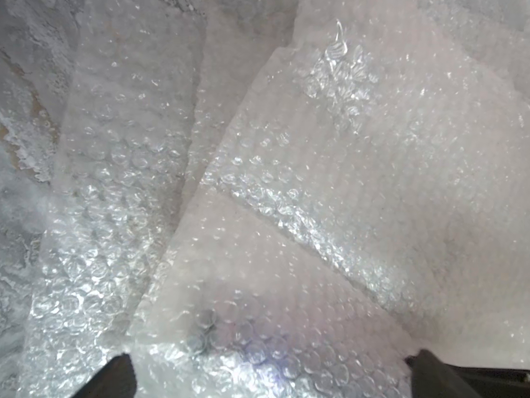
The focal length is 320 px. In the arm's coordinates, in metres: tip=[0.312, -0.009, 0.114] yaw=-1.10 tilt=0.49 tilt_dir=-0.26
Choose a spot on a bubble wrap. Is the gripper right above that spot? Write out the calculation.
Bubble wrap: pixel (125, 132)
Where the gripper would land: (216, 257)
Offset right in the image ≈ -0.044 m
Offset up in the image ≈ 0.067 m
Image right, in the arm's axes = (cos(yaw), sin(yaw)) = (cos(-1.10), sin(-1.10)) = (0.454, -0.891)
Image up, in the arm's axes = (-sin(yaw), cos(yaw)) = (0.891, 0.454)
Move = offset right × image right + offset up × image up = -0.044 × (0.454, -0.891) + 0.067 × (0.891, 0.454) = (0.040, 0.070) m
Target = tip + move = (0.312, -0.009) + (0.040, 0.070) = (0.352, 0.061) m
Length of the move = √(0.040² + 0.070²) = 0.081 m
Lined up (within 0.02 m)? 0.081 ≥ 0.02, so no
